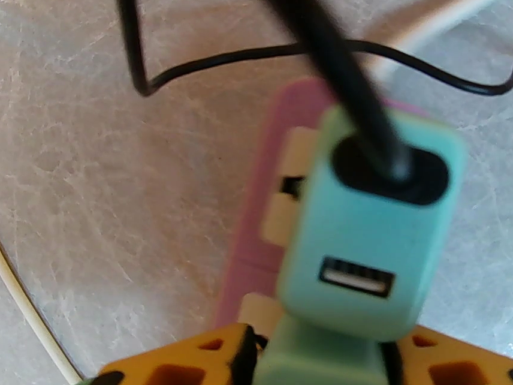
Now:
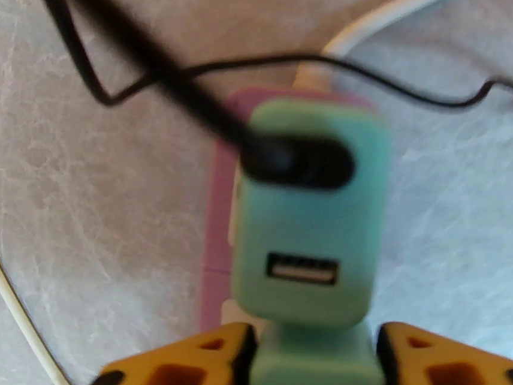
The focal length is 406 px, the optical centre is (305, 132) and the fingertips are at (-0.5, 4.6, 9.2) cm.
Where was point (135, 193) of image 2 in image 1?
[154, 191]
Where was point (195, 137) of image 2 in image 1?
[214, 129]
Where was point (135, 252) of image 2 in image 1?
[156, 252]
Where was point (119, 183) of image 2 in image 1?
[137, 182]
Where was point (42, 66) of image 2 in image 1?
[50, 68]
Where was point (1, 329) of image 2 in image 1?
[19, 341]
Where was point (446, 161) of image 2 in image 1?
[469, 139]
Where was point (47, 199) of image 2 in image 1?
[62, 204]
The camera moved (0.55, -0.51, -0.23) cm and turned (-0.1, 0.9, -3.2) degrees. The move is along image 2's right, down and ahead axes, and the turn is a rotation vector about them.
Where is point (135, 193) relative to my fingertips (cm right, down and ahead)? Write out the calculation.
Same point in image 1: (154, 191)
Lens distortion: too large to triangulate
Estimated depth ≈ 14.7 cm
Right of the camera ≈ -6.7 cm
Down from the camera ≈ 2.4 cm
From the fingertips = (right, down, depth) − fingertips = (-6.7, 2.4, 14.7) − (-0.5, 4.6, 9.2) = (-6.2, -2.2, 5.5) cm
Between the fingers? no
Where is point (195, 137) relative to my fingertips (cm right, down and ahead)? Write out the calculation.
Same point in image 1: (214, 129)
Lens distortion: small
With the camera's turn undone = (214, 129) rotated by (0.1, -0.9, 3.2) degrees = (208, 123)
Disparity in y = 123 − 137 = -14 px
Pixels from centre = 123 − 132 = -9 px
Depth = (focal length × move down − pixels from centre × move ahead) ÷ disparity = (406 × (-0.51) − (-9) × (-0.23)) ÷ (-14) = (-207.06 − 2.07) ÷ (-14) = -209.13 ÷ (-14) = 14.9 cm
Right of the camera ≈ -4.2 cm
Down from the camera ≈ 0.2 cm
From the fingertips = (right, down, depth) − fingertips = (-4.2, 0.2, 14.9) − (-0.5, 4.6, 9.2) = (-3.7, -4.4, 5.7) cm
Between the fingers? no
